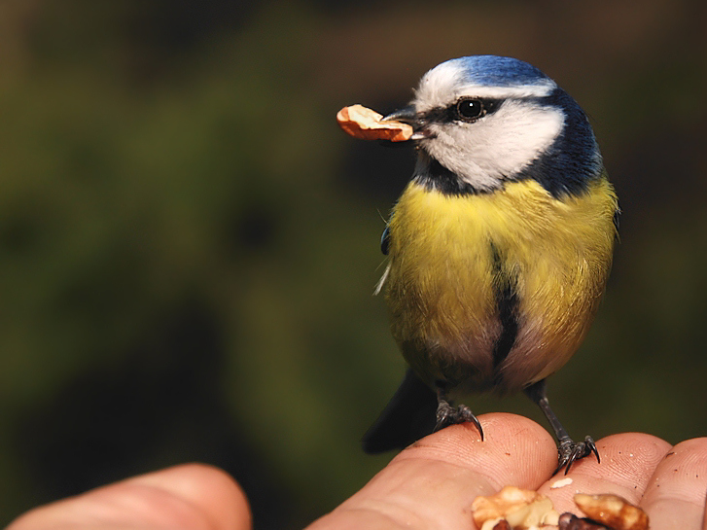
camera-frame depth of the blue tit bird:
172 mm
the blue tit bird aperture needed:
42 mm
